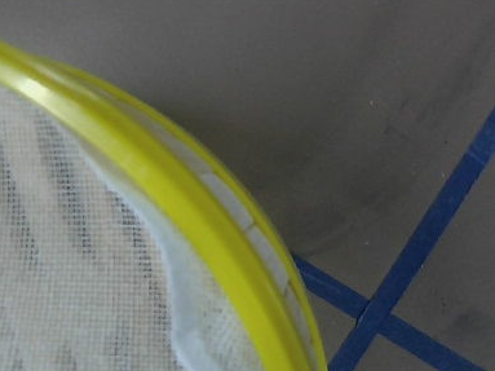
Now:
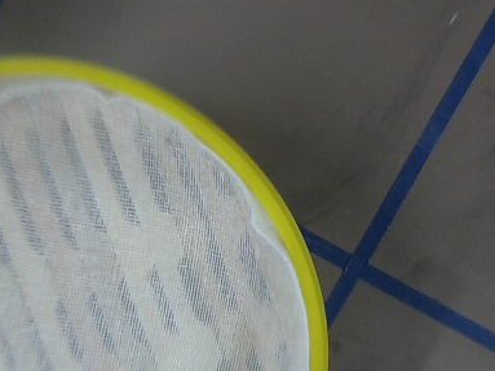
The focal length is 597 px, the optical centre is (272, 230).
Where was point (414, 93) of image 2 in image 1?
[466, 84]
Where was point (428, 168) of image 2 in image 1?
[480, 188]
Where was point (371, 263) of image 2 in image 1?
[395, 313]
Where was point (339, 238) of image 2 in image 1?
[353, 277]
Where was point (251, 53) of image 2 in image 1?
[243, 21]
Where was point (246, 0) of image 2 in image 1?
out of view
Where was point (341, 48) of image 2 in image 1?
[367, 18]
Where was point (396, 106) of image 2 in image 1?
[439, 101]
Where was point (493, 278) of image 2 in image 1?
out of view
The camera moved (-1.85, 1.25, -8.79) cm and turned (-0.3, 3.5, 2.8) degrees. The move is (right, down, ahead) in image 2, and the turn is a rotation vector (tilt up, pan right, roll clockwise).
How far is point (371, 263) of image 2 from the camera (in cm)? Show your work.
In image 1: (395, 313)
Lens distortion: small
Corrected for the turn = (395, 313) rotated by (0.3, -3.5, -2.8) degrees = (361, 304)
Disparity in y = 304 − 263 = 41 px
Pixels from centre = 304 − 230 = 74 px
Depth = (focal length × move down − pixels from centre × move ahead) / disparity = (597 × 1.25 − 74 × (-8.79)) / 41 = (746.25 − (-650.46)) / 41 = 1396.71 / 41 = 34.1 cm
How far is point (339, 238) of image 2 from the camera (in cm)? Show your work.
In image 1: (353, 277)
Lens distortion: small
Corrected for the turn = (353, 277) rotated by (0.3, -3.5, -2.8) degrees = (318, 270)
Disparity in y = 270 − 238 = 32 px
Pixels from centre = 270 − 230 = 40 px
Depth = (focal length × move down − pixels from centre × move ahead) / disparity = (597 × 1.25 − 40 × (-8.79)) / 32 = (746.25 − (-351.6)) / 32 = 1097.85 / 32 = 34.3 cm
